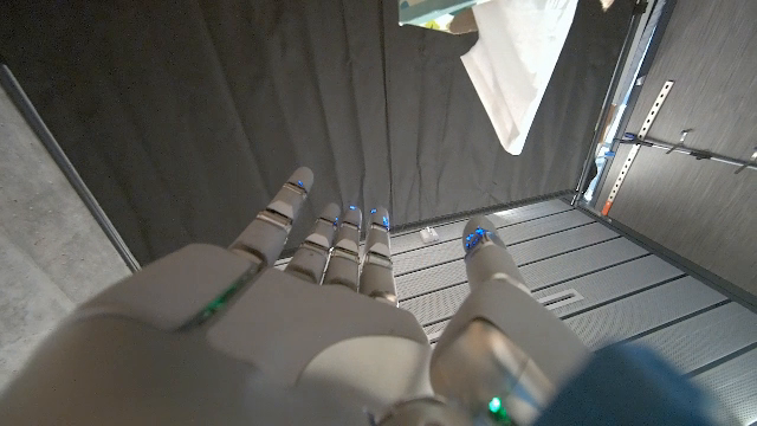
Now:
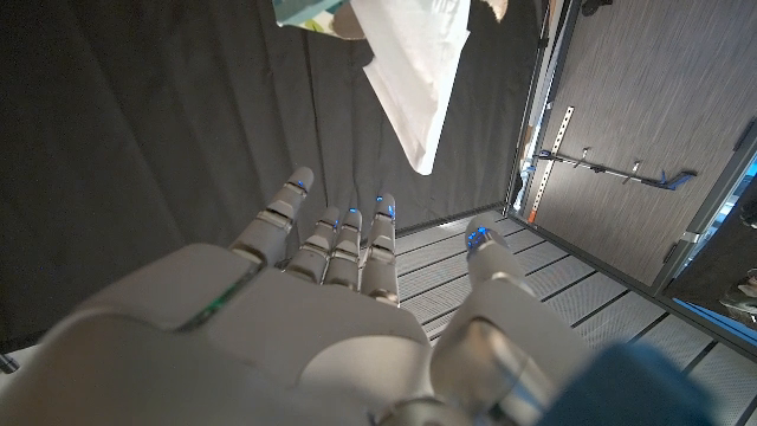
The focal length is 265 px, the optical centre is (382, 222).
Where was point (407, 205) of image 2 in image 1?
[467, 189]
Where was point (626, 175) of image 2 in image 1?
[741, 163]
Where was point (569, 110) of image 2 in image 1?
[667, 85]
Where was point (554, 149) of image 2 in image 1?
[641, 132]
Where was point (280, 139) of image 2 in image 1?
[354, 123]
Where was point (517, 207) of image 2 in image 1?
[588, 197]
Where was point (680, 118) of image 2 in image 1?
out of view
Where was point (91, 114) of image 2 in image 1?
[213, 105]
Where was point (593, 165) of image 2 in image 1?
[694, 150]
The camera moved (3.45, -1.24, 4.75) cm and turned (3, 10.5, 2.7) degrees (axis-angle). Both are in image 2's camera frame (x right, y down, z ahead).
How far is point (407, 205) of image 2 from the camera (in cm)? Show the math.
Same point in image 1: (467, 189)
Lens distortion: small
With the camera's turn undone = (467, 189) rotated by (-3, -10.5, -2.7) degrees = (414, 201)
Shift in x = 414 - 407 = 7 px, too small to triangulate
Estimated depth: about 91.2 cm
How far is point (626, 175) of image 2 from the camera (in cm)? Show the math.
Same point in image 1: (741, 163)
Lens distortion: small
With the camera's turn undone = (741, 163) rotated by (-3, -10.5, -2.7) degrees = (625, 174)
Shift in x = 625 - 626 = -1 px, too small to triangulate
Estimated depth: about 156.8 cm
